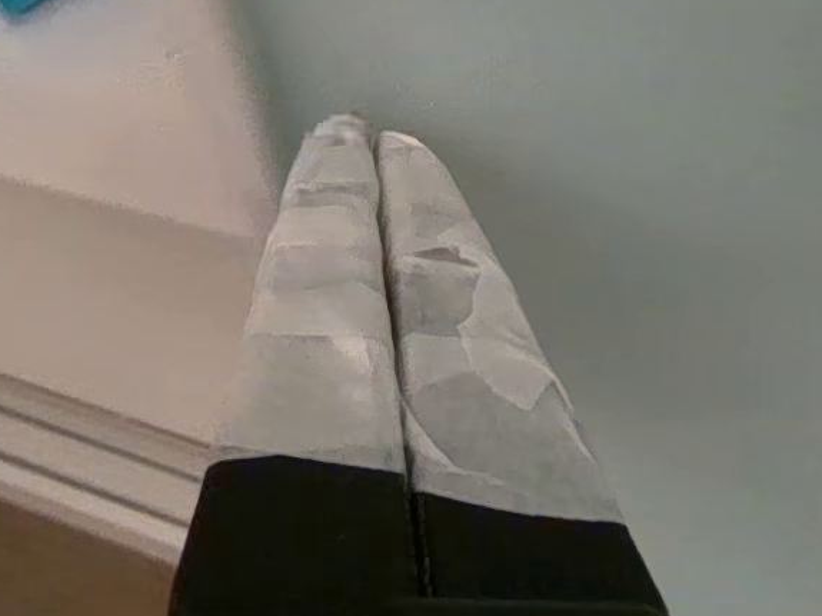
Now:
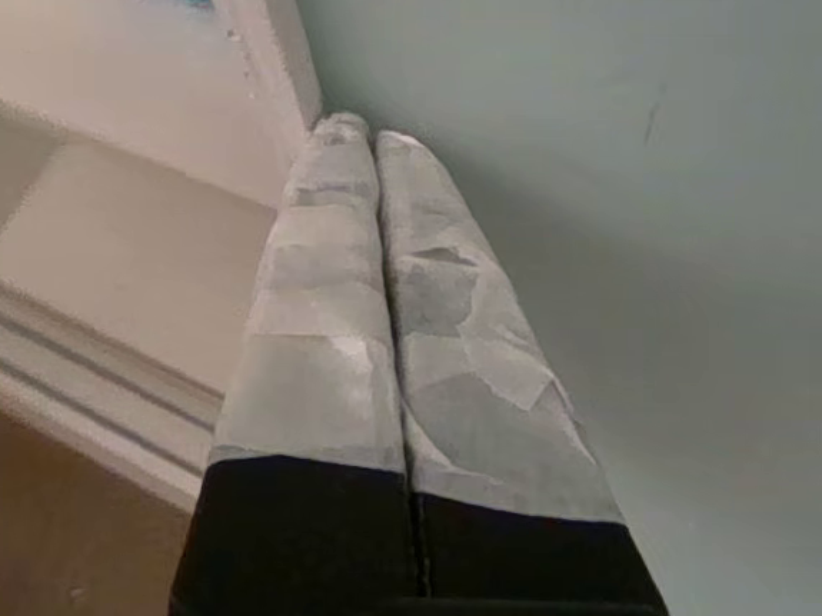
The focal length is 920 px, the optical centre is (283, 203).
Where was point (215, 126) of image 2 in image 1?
[29, 127]
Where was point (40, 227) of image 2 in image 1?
out of view
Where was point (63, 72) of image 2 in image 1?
out of view
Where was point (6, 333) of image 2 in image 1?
out of view
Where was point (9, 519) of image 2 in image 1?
out of view
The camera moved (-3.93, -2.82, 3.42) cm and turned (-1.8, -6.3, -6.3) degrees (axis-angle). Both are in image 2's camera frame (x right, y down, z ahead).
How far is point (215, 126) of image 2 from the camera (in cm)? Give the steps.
Match in image 1: (29, 127)
Lens distortion: small
Corrected for the turn = (29, 127) rotated by (1.8, 6.3, 6.3) degrees = (145, 79)
Disparity in x = 145 - 215 = -70 px
Pixels from centre = 145 - 283 = -138 px
Depth = (focal length × move right - pixels from centre × move ahead) / disparity = (920 × (-3.93) - (-138) × 3.42) / (-70) = (-3615.6 - (-471.96)) / (-70) = -3143.64 / (-70) = 44.9 cm
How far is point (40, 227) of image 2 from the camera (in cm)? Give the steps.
Match in image 1: out of view, so can't triangulate
Depth by eye ≈ 101.8 cm
